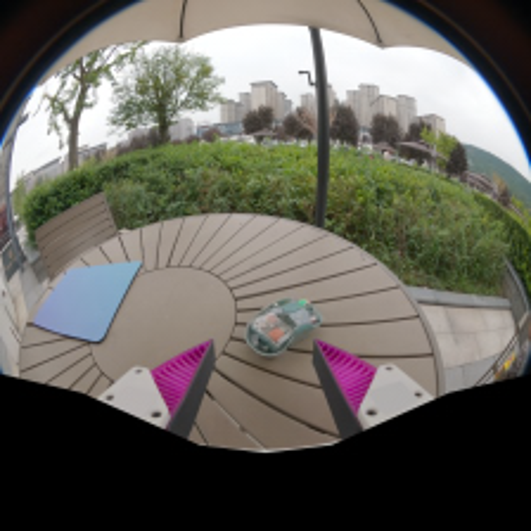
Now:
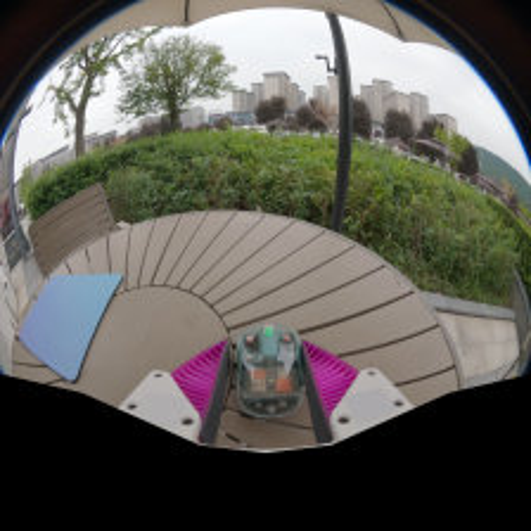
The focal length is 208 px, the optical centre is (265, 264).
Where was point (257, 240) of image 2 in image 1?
[251, 233]
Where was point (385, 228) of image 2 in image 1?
[368, 229]
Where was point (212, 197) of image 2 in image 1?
[204, 207]
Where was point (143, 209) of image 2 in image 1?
[138, 221]
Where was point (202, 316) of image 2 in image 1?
[213, 282]
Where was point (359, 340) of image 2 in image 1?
[332, 293]
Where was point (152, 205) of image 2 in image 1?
[147, 216]
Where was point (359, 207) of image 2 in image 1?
[343, 211]
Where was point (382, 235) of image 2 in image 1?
[367, 236]
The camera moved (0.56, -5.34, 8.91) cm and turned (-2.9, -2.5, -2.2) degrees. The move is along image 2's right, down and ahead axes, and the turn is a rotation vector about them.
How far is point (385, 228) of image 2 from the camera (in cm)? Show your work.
Match in image 1: (368, 229)
Lens distortion: too large to triangulate
Depth by eye ≈ 140.8 cm
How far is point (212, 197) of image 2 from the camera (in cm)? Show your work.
Match in image 1: (204, 207)
Lens distortion: small
Corrected for the turn = (204, 207) rotated by (2.9, 2.5, 2.2) degrees = (215, 194)
Parallax in x = 215 - 212 = 3 px, too small to triangulate
Depth by eye ≈ 175.5 cm
